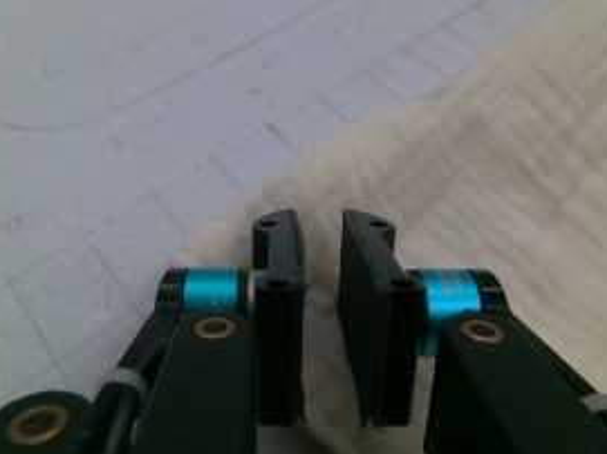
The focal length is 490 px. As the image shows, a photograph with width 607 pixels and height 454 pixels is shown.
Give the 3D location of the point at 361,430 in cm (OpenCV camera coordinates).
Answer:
(1.0, 3.5, 8.5)

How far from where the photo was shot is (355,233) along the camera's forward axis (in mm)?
92

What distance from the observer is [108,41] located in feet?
0.509

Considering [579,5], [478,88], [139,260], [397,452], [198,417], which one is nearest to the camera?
[198,417]

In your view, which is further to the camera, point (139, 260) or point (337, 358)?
point (139, 260)

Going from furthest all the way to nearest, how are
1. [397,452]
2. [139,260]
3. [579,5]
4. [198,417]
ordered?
[579,5] > [139,260] > [397,452] > [198,417]

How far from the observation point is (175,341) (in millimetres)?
64

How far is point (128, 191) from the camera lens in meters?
0.125

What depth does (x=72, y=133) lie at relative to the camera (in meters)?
0.134

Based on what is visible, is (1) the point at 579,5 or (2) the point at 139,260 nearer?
(2) the point at 139,260

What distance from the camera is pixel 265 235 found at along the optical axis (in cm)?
9.0

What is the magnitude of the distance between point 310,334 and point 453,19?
0.449 ft

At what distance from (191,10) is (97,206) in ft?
0.280

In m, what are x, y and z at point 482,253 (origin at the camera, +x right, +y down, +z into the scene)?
(0.039, 0.006, 0.110)

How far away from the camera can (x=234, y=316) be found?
7.0cm

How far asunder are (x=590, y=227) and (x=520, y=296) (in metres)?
0.032

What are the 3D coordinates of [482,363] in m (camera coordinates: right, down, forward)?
(0.022, 0.017, 0.062)

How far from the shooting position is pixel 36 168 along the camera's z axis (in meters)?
0.126

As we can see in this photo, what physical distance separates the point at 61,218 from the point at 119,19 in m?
0.081

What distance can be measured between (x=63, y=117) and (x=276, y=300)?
0.329ft

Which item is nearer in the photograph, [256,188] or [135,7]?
[256,188]

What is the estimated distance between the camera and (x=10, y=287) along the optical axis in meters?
0.108

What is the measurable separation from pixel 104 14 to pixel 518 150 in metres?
0.141
